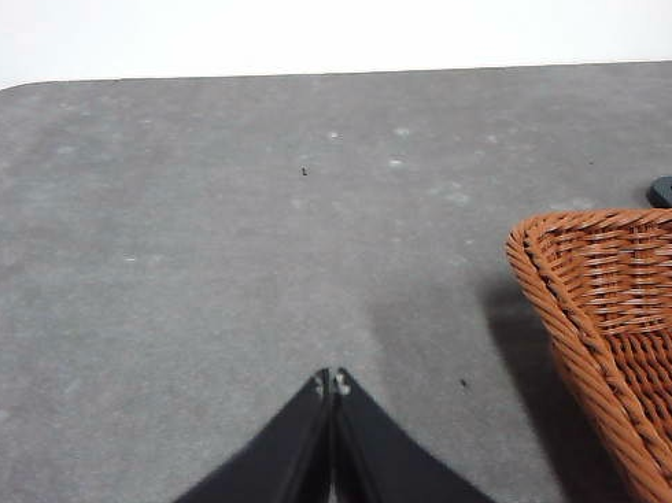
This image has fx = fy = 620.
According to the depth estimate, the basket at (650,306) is 31.6 centimetres from the camera.
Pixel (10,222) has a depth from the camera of 44.0 centimetres.
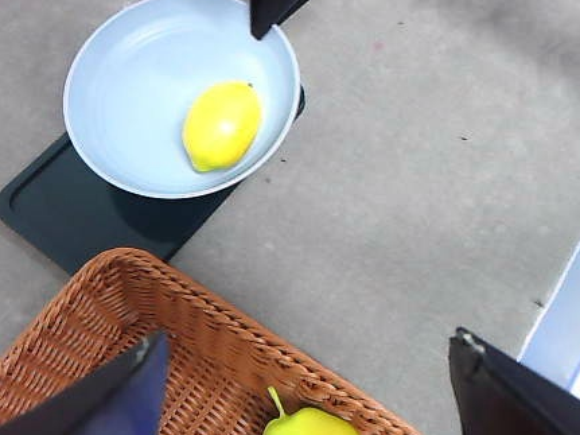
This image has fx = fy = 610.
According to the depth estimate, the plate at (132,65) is 61.4 centimetres from the camera.
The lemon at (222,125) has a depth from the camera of 52.3 centimetres.
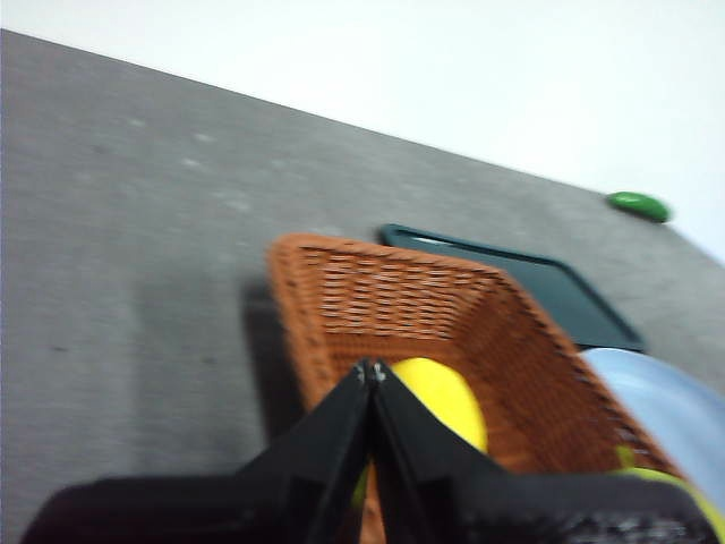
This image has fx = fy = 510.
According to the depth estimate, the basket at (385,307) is 35.4 centimetres from the camera.
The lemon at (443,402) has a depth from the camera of 23.5 centimetres.
